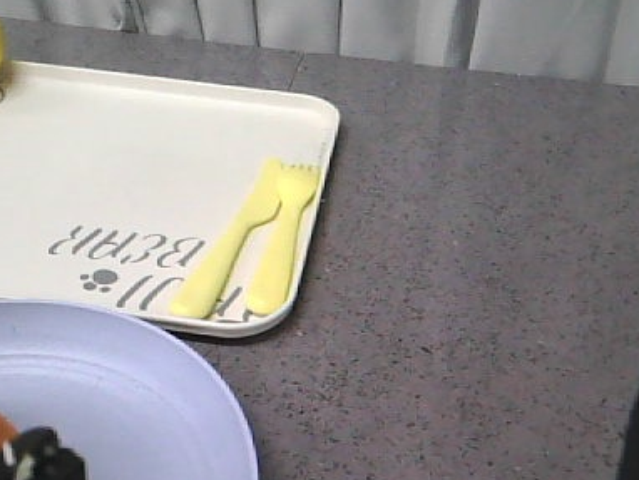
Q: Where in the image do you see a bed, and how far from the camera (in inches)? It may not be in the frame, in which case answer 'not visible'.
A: not visible
Q: If I'm looking through this camera, how far away is pixel (572, 77)? Answer in inches. Number only.
A: 27.6
Q: What's the camera's distance to the plate located at (51, 174)? Answer in inches. Number only. It may not be in the frame, in which case answer 'not visible'.
A: 21.0
Q: Tell me how far into the scene pixel (208, 410) sits, measured from the camera. Answer in inches. Number only.
A: 13.8
